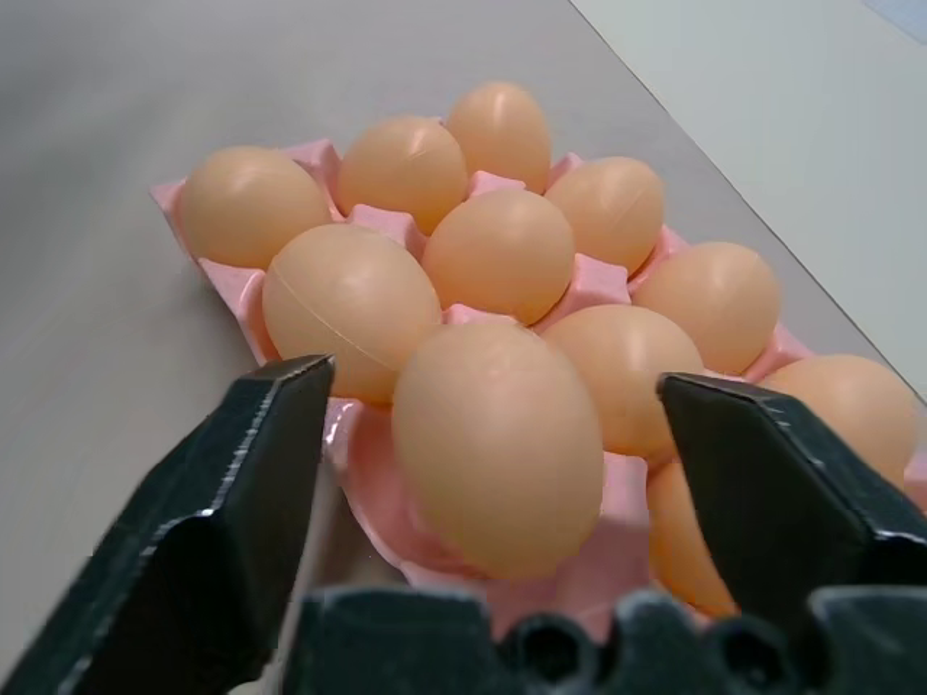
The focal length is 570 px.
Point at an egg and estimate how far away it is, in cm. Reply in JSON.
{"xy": [497, 435], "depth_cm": 8.3}
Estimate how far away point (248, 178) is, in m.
0.132
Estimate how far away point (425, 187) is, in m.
0.151
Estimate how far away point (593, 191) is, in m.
0.158
